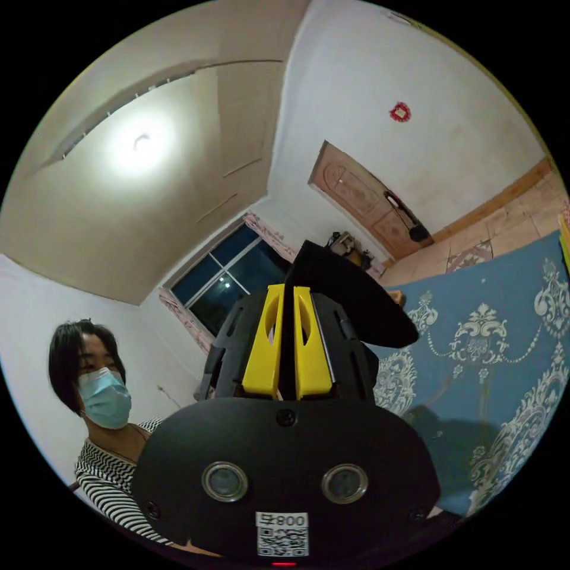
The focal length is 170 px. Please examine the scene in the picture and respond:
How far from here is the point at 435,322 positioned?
0.736 metres

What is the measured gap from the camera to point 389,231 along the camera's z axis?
261.2 cm

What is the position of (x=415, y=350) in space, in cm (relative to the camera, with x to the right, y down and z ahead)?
(73.4, 34.3, 74.8)

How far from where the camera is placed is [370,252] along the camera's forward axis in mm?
3294

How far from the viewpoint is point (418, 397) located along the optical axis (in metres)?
0.515

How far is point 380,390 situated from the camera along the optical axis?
0.751 meters

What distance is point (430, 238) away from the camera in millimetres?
1980

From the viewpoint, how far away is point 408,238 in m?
2.381

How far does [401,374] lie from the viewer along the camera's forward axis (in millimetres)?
714

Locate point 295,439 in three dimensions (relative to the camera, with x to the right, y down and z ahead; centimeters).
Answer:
(0.3, 4.6, 3.9)

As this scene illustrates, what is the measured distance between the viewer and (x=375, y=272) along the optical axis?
3.164 metres
